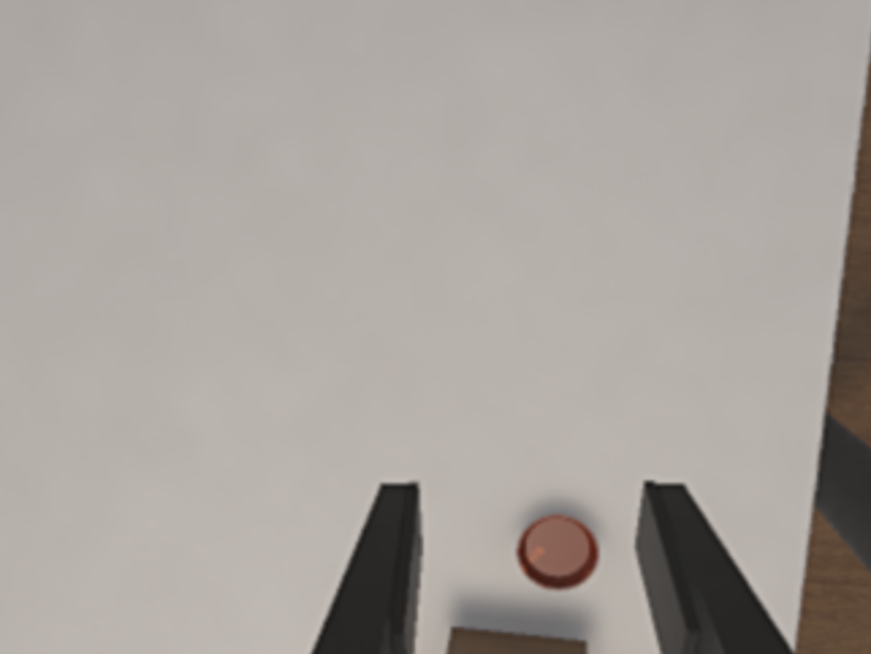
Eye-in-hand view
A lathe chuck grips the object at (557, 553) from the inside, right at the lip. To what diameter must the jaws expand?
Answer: around 4.7 centimeters
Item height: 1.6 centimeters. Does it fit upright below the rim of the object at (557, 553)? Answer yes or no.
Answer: no
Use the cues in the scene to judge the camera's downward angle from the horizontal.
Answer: around 77 deg
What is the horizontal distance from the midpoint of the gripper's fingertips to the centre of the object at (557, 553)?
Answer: around 15.5 centimeters
